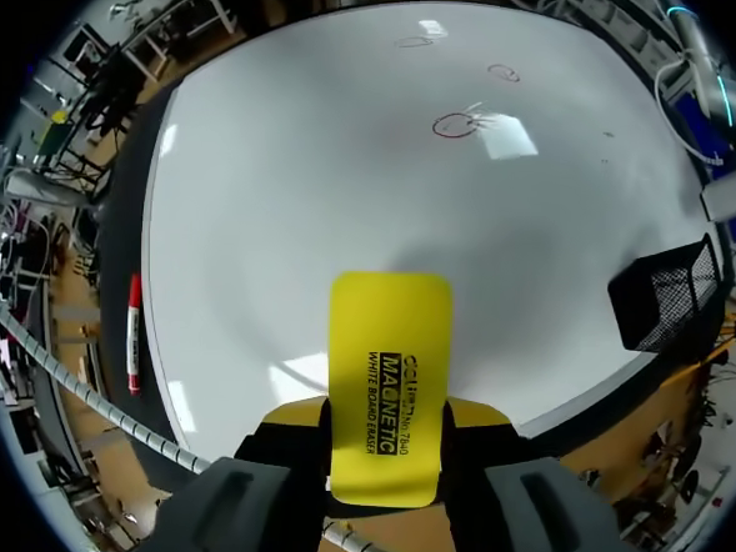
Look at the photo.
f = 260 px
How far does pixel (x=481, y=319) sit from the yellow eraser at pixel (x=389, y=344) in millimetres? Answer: Around 108 mm.
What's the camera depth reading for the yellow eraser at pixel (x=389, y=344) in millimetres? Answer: 93 mm or so.
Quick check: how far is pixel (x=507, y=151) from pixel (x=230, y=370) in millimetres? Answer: Estimated: 301 mm.
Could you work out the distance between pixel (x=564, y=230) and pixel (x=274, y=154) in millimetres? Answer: approx 262 mm
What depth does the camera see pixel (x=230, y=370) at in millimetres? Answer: Looks like 189 mm.
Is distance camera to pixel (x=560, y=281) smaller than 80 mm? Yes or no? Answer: no
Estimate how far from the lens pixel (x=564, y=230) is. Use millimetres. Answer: The depth is 173 mm.
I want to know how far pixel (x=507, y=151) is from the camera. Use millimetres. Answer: It's roughly 188 mm from the lens.
